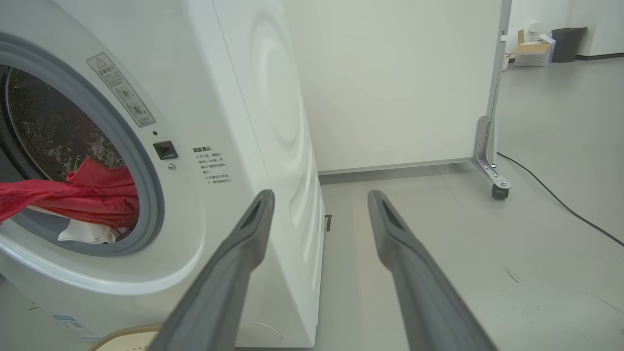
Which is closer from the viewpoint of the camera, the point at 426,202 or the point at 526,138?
the point at 426,202

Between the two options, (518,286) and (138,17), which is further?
(518,286)

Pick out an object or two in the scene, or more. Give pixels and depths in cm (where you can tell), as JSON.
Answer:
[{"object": "white partition panel", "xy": [390, 83], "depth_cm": 71.1}, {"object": "dark bin", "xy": [568, 43], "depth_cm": 187.9}, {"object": "cardboard box", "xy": [531, 47], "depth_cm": 194.7}, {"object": "black cable", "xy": [553, 194]}]

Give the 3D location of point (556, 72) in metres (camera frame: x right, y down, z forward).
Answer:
(1.843, -0.771, 1.698)

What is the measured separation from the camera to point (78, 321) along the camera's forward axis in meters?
0.458

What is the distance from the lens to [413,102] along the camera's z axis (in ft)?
2.406

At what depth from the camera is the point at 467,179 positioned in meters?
0.806

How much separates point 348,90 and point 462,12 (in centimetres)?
34.8

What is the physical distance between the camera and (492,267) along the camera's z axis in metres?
0.516

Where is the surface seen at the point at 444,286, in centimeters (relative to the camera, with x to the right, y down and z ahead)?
(3.5, 2.9, 6.2)

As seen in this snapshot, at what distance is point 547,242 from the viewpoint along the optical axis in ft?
1.769

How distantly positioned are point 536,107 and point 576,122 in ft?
0.844

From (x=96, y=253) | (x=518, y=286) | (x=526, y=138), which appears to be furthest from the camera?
(x=526, y=138)

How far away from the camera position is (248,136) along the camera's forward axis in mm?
251

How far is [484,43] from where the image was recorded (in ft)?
2.073

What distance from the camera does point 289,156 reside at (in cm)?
40.4

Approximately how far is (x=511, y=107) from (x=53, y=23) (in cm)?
170.3

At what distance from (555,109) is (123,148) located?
171.4 cm
